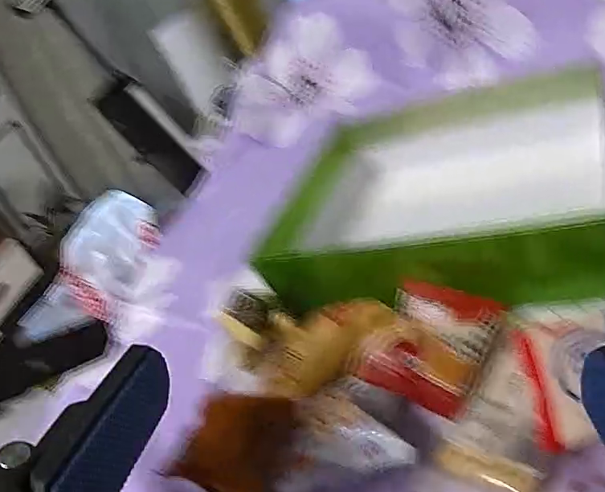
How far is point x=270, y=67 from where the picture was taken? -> I'd say 826 millimeters.
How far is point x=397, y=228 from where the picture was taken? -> I'd say 429 millimeters.
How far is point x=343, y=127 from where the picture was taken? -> I'd say 495 millimeters.
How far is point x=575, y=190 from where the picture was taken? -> I'd say 336 millimeters.
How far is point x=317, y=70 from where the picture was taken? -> I'd say 775 millimeters.
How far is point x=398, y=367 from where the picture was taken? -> I'd say 258 millimeters.
